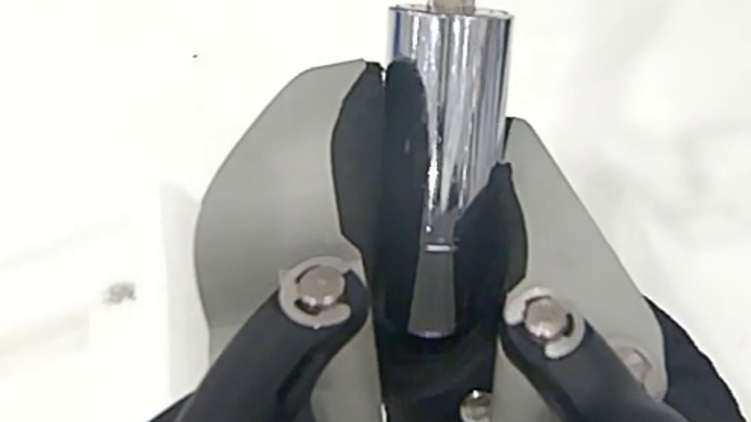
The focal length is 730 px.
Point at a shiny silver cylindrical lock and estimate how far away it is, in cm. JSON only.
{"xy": [460, 56], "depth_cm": 10.4}
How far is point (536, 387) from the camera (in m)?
0.082
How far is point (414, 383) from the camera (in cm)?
10.7
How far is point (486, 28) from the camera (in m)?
0.105
